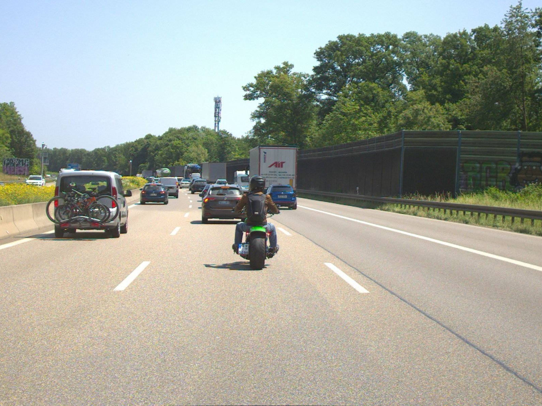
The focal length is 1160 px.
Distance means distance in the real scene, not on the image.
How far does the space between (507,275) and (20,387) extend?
12673mm

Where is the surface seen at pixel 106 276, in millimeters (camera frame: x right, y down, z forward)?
(-2716, 1201, 19109)

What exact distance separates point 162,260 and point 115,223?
292 inches

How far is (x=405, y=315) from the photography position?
13.9 m

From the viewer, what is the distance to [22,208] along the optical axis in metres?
32.9

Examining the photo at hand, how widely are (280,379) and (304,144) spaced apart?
6828cm

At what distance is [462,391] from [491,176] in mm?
61462

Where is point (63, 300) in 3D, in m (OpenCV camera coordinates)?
(-2.70, 1.26, 15.06)

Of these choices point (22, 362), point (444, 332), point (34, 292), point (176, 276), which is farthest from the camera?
point (176, 276)

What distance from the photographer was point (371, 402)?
827 centimetres

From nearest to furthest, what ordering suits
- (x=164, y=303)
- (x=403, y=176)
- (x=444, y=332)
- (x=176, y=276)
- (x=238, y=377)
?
(x=238, y=377) → (x=444, y=332) → (x=164, y=303) → (x=176, y=276) → (x=403, y=176)

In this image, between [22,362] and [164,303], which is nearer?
[22,362]

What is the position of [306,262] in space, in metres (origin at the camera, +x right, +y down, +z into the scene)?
(0.70, 1.17, 23.01)

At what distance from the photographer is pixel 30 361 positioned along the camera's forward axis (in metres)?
9.92

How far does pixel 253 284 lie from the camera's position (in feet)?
58.3

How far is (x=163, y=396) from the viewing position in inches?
332

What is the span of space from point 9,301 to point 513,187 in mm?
56028

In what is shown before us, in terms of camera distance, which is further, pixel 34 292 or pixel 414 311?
pixel 34 292

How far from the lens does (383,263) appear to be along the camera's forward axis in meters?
22.9

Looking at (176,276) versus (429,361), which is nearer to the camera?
(429,361)

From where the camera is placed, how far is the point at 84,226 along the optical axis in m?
29.6

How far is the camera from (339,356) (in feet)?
34.2

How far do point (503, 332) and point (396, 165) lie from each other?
66.8m
